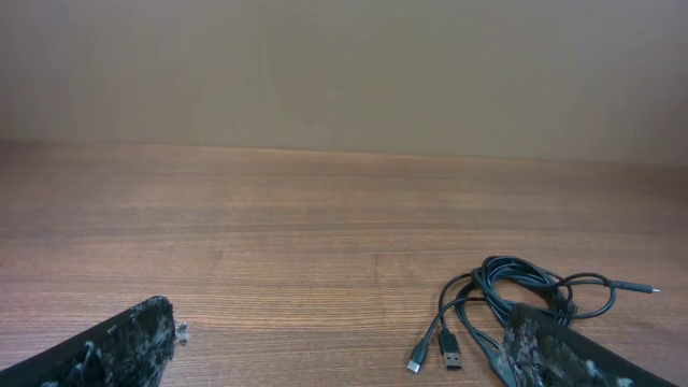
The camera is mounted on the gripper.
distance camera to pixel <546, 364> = 7.8 cm
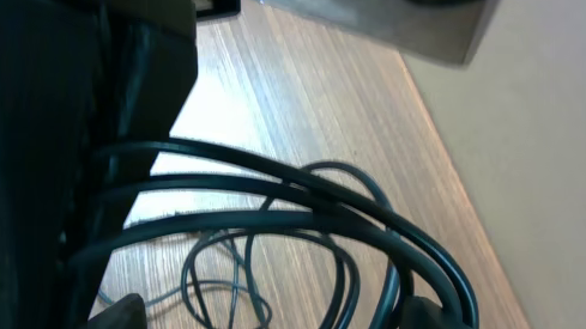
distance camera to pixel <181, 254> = 33.7 cm
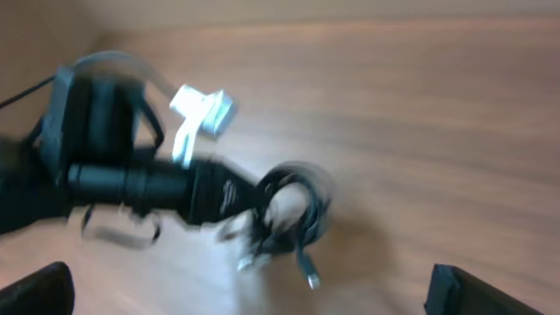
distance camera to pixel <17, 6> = 80.2 cm
